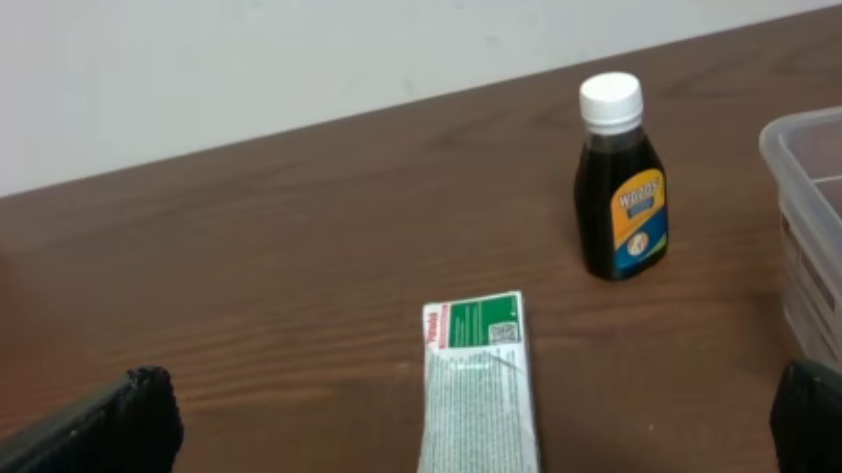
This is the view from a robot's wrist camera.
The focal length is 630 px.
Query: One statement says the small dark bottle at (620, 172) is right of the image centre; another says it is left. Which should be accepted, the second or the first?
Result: the first
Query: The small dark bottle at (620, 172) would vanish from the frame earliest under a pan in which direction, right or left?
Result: left
